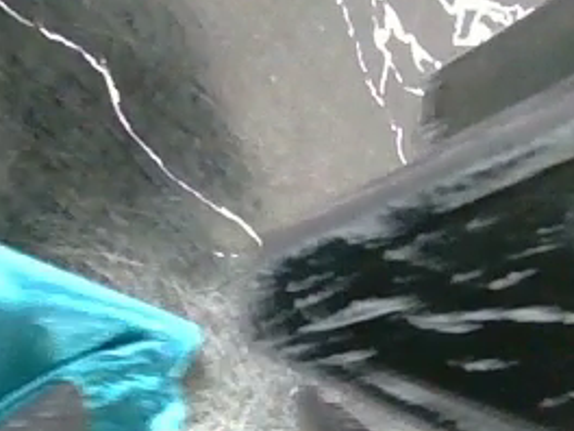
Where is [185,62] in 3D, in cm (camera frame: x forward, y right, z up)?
(16.6, -2.0, 2.9)

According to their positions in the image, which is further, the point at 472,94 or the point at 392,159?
the point at 392,159

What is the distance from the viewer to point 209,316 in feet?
0.55

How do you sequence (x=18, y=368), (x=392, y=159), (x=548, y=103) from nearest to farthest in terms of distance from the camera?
(x=548, y=103) → (x=18, y=368) → (x=392, y=159)

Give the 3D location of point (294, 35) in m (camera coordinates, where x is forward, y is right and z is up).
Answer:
(0.181, 0.001, 0.037)

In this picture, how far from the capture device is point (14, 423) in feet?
0.38

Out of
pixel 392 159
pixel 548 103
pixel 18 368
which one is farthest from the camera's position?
pixel 392 159

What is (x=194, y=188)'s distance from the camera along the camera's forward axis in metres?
0.17

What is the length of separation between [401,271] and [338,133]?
0.12m

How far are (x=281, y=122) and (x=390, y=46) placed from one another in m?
0.04

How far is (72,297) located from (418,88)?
0.10 metres

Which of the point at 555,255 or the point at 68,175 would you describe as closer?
the point at 555,255

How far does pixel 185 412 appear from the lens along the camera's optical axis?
163 millimetres

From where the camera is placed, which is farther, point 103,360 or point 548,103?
point 103,360

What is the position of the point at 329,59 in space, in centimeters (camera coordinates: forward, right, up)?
(18.6, 0.8, 3.3)

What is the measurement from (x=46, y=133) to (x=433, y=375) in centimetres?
9.5

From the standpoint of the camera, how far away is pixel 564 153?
6.4 centimetres

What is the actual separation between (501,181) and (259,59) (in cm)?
11.5

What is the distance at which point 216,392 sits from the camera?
0.549 feet

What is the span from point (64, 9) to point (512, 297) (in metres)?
0.11

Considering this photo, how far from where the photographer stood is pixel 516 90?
0.13 metres

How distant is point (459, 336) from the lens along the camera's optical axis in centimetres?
7.4

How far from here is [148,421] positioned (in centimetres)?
15.3
